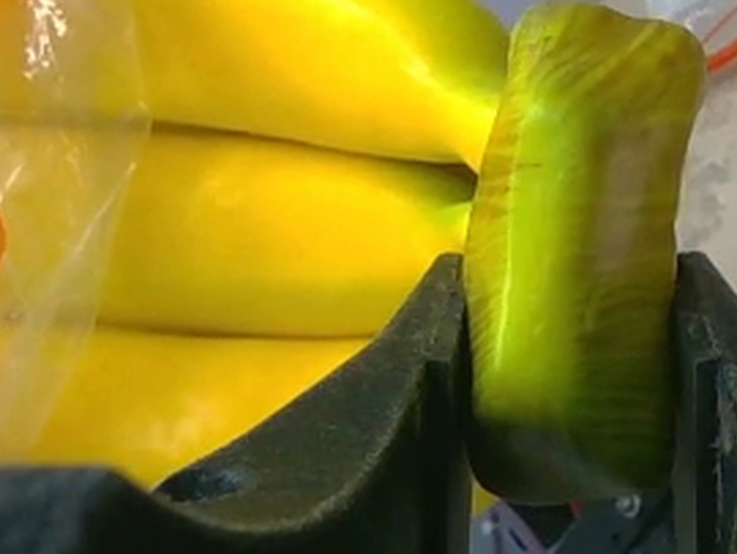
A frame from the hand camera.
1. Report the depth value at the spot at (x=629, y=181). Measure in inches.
4.4 inches
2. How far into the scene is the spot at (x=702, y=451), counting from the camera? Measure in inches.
3.6 inches
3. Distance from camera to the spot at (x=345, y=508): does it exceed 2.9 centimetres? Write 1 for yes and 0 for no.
1
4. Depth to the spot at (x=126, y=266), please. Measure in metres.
0.177 metres
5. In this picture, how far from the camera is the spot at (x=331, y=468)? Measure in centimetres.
7.9 centimetres
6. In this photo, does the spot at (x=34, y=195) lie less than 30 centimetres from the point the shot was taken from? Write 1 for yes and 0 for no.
1
